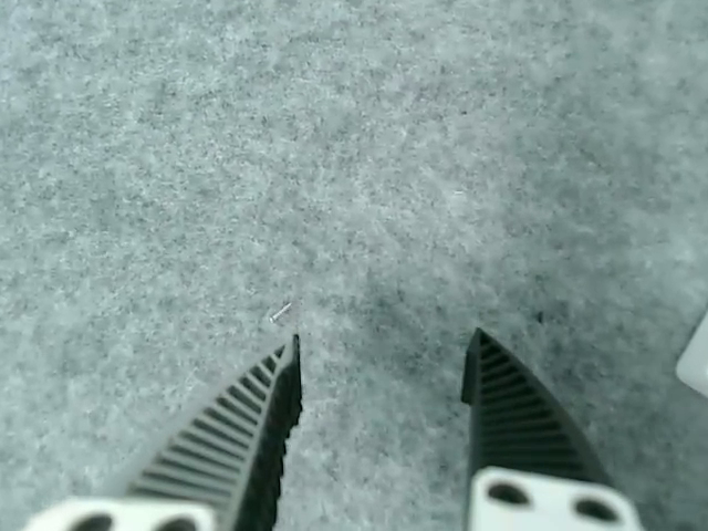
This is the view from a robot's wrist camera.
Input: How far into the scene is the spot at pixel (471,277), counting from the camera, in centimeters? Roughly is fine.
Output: Estimated at 17 centimeters.
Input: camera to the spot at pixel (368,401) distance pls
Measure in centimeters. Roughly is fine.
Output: The spot at pixel (368,401) sits about 16 centimeters away.
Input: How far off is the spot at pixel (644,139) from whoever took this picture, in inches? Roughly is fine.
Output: Maybe 7 inches.
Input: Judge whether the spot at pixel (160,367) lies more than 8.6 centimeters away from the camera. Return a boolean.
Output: True
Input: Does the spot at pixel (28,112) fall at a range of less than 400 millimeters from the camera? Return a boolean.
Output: True
